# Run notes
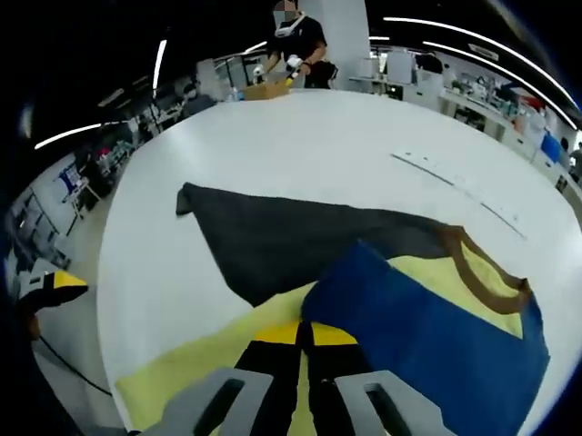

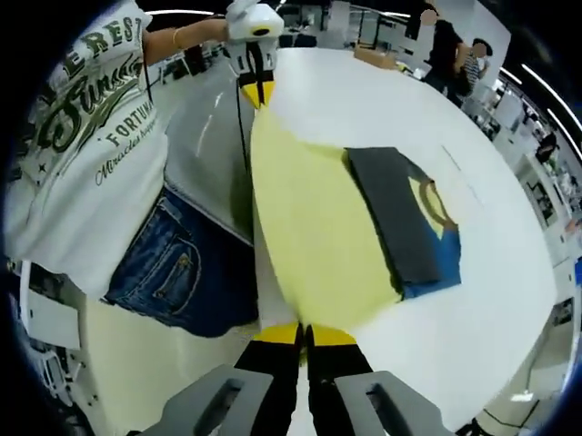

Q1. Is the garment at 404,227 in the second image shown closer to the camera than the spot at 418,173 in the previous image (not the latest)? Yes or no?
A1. No.

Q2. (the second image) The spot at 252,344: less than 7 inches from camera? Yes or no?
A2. Yes.

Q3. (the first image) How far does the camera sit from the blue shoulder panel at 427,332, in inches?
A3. Roughly 4.3 inches.

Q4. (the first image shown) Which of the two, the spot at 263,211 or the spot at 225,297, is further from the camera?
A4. The spot at 263,211.

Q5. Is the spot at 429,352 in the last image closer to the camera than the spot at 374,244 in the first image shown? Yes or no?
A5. No.

